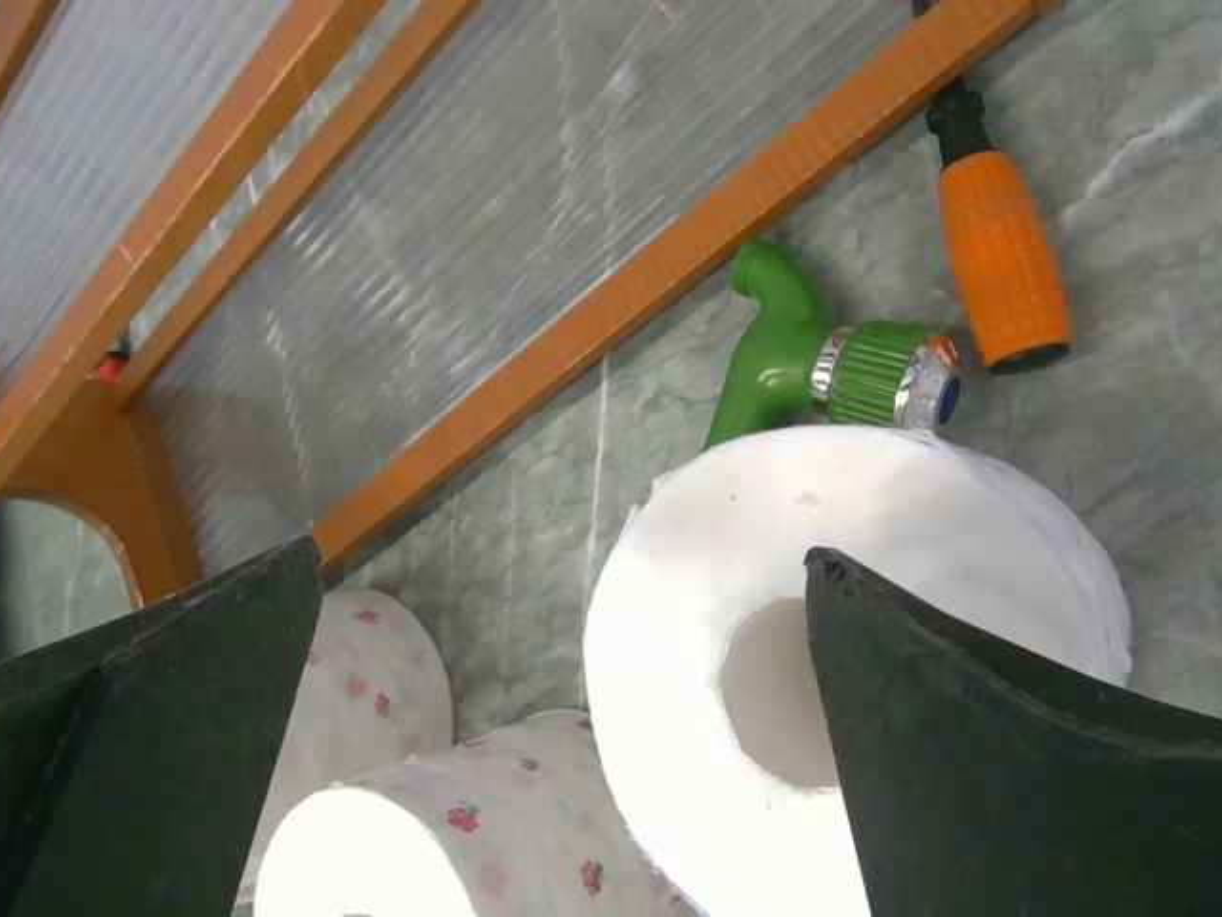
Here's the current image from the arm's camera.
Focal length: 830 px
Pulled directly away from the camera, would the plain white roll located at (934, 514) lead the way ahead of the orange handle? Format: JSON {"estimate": "no"}
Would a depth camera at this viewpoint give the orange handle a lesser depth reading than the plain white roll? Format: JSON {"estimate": "no"}
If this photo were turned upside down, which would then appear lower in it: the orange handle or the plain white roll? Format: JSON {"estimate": "the orange handle"}
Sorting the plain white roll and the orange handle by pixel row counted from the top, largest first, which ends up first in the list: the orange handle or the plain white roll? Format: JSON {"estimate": "the plain white roll"}
